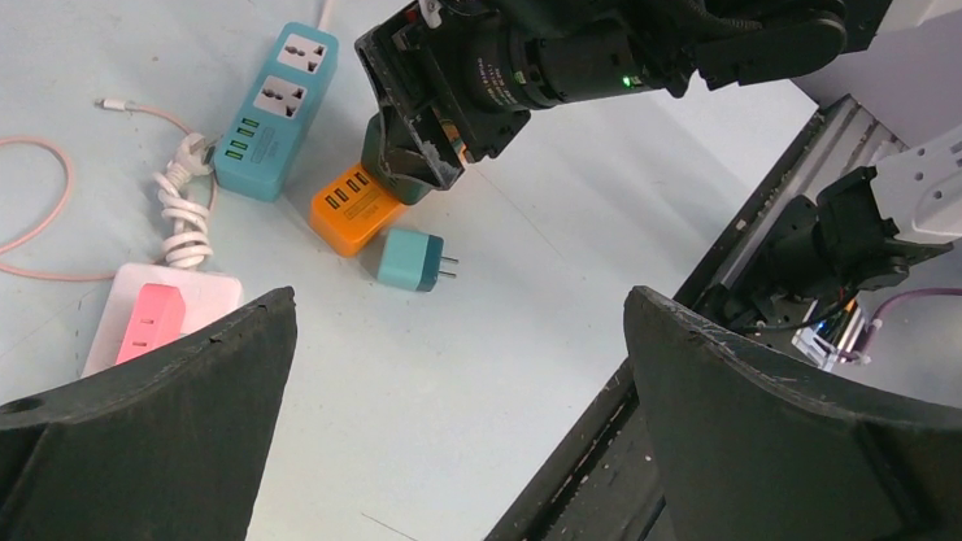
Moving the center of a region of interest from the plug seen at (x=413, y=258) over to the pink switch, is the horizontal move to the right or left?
Left.
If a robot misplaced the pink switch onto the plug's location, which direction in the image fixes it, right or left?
Left.
